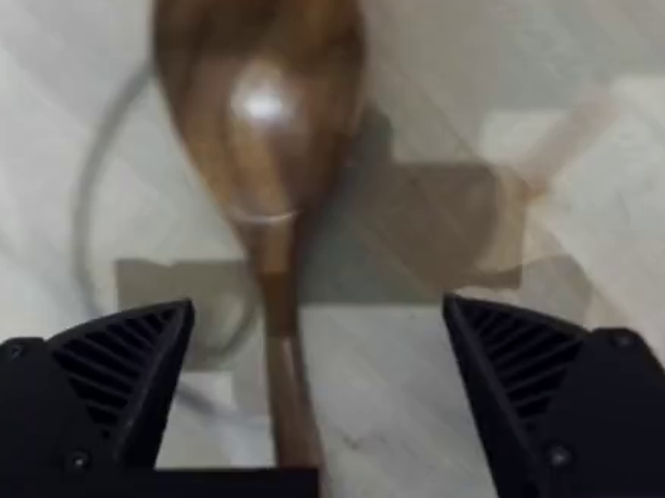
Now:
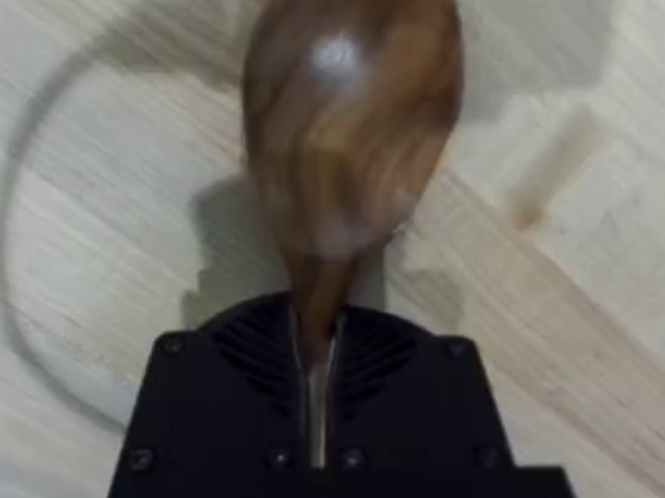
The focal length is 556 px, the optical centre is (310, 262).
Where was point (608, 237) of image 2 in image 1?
[616, 219]
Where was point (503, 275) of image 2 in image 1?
[502, 247]
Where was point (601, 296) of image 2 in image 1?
[604, 280]
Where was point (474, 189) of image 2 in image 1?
[479, 155]
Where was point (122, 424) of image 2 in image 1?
hidden
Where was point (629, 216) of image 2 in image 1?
[641, 198]
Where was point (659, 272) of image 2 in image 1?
out of view
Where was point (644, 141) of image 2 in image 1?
[664, 121]
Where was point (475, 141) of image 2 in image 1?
[485, 107]
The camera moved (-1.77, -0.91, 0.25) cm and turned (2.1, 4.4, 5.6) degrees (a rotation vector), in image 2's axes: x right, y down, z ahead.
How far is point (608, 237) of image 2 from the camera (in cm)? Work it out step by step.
In image 1: (616, 219)
Lens distortion: small
With the camera's turn undone = (616, 219) rotated by (-2.1, -4.4, -5.6) degrees = (557, 214)
Parallax in x = 557 − 608 = -51 px
Pixels from centre = 557 − 310 = 247 px
Depth = (focal length × move right − pixels from centre × move ahead) / parallax = (556 × (-1.77) − 247 × 0.25) / (-51) = (-984.12 − 61.75) / (-51) = -1045.87 / (-51) = 20.5 cm
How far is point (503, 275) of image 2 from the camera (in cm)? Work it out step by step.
In image 1: (502, 247)
Lens distortion: small
With the camera's turn undone = (502, 247) rotated by (-2.1, -4.4, -5.6) degrees = (454, 251)
Parallax in x = 454 − 503 = -49 px
Pixels from centre = 454 − 310 = 144 px
Depth = (focal length × move right − pixels from centre × move ahead) / parallax = (556 × (-1.77) − 144 × 0.25) / (-49) = (-984.12 − 36) / (-49) = -1020.12 / (-49) = 20.8 cm
